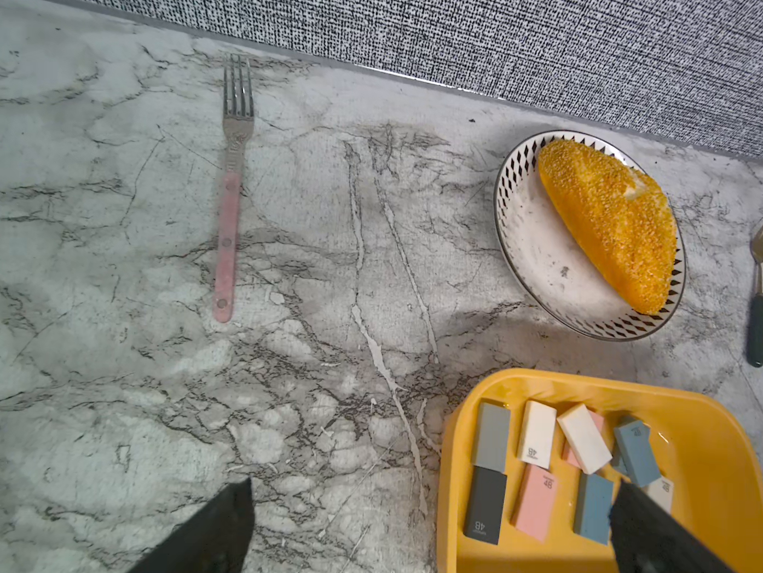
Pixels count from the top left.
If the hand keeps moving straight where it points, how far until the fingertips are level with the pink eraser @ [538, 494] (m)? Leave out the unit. 0.118
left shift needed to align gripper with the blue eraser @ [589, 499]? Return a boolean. False
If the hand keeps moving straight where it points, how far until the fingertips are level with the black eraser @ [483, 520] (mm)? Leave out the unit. 99
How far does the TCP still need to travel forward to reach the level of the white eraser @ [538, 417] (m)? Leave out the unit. 0.153
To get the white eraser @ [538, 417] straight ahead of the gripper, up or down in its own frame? down
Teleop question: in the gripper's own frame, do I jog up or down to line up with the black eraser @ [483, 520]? down
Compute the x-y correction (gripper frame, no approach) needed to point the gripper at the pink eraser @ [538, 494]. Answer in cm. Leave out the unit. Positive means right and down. [+8.5, +16.1]
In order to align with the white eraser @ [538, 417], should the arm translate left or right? right
